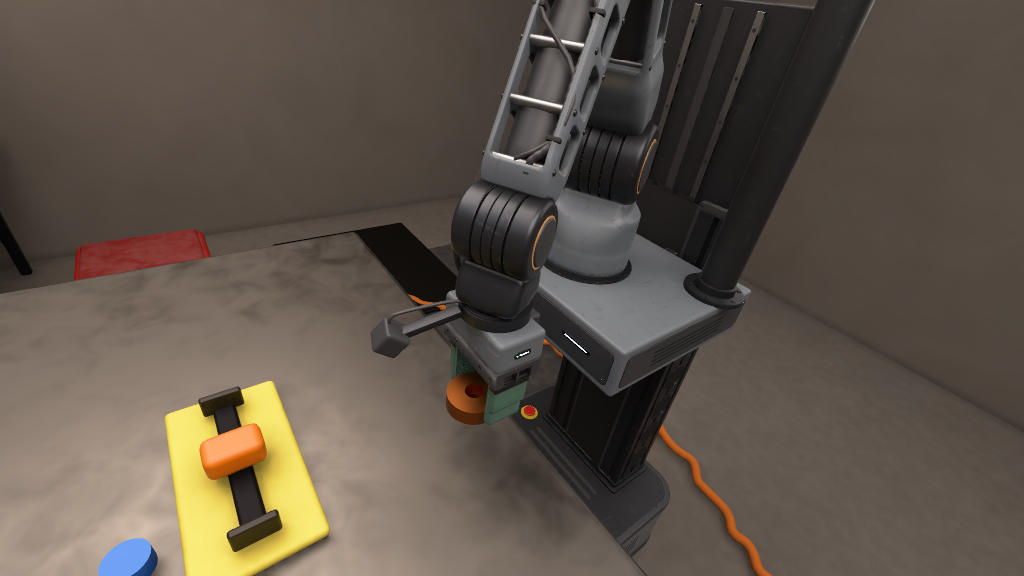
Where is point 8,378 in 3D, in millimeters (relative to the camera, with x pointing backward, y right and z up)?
(-511, -582, -105)

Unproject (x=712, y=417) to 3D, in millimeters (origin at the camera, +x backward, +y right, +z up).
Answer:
(-1662, 754, -487)

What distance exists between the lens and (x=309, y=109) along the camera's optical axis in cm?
224.7

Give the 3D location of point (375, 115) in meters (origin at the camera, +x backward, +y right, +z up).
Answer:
(-2.458, -0.760, 0.960)

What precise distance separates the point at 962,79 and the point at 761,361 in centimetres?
132.6

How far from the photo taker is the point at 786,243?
2364 millimetres

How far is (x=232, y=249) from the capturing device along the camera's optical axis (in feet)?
7.182

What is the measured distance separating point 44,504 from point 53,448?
2.68 inches

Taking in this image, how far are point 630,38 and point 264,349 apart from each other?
0.595 metres

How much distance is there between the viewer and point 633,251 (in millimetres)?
763

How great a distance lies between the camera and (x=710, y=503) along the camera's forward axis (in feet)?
4.470

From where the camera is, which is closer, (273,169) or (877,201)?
(877,201)

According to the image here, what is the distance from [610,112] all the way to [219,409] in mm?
568

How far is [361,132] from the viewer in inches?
96.86

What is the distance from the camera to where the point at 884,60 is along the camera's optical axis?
1877mm

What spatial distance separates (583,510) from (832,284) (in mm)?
2366

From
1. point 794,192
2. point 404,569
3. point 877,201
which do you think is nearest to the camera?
point 404,569

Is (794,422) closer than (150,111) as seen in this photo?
Yes

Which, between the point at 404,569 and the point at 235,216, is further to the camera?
the point at 235,216

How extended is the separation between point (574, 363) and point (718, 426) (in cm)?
128.2

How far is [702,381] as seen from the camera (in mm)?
1822

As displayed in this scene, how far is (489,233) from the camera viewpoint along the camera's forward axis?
341 millimetres

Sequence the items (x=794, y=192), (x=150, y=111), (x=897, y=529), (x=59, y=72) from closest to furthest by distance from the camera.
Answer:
(x=897, y=529), (x=59, y=72), (x=150, y=111), (x=794, y=192)
